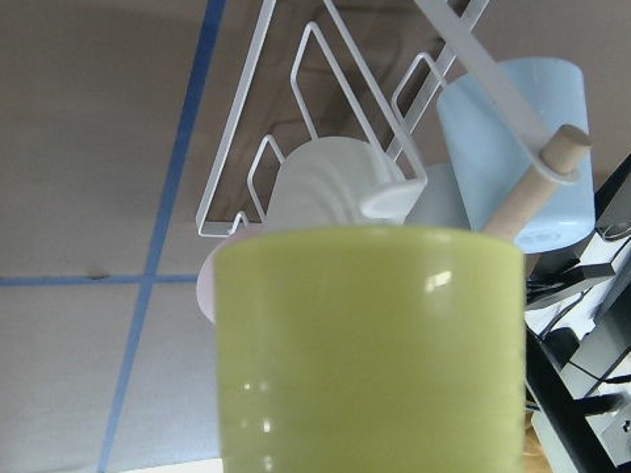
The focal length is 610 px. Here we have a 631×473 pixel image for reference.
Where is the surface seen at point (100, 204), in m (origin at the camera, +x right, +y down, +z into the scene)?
(-0.147, -0.022, 0.415)

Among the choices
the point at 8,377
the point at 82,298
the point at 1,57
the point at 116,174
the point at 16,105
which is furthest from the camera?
the point at 8,377

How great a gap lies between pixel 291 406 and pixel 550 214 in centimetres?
20.9

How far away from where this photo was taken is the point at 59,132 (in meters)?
0.361

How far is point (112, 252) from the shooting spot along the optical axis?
0.457 m

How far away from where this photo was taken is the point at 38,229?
1.369 feet

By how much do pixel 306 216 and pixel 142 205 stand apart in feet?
0.621

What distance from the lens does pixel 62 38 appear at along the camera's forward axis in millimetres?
316

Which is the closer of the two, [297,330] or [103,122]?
[297,330]

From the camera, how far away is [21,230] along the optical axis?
0.414 meters

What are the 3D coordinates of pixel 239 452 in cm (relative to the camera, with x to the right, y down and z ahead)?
(-1.4, 3.9, 11.3)

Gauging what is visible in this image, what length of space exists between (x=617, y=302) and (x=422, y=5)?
552 millimetres

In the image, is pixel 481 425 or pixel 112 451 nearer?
pixel 481 425

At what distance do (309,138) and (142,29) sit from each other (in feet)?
0.454

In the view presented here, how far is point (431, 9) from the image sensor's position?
0.963ft

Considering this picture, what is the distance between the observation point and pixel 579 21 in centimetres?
40.7

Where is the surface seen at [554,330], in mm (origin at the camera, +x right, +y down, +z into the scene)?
(417, 164, 1077)

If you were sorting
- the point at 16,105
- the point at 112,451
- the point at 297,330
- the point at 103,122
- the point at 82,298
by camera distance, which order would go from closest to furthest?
the point at 297,330 → the point at 16,105 → the point at 103,122 → the point at 82,298 → the point at 112,451

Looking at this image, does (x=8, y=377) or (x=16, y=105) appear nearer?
(x=16, y=105)

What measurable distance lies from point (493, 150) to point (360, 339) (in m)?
0.215

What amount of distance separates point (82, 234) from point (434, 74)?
0.874ft

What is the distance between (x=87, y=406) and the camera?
2.050ft

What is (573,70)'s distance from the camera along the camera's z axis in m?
0.298
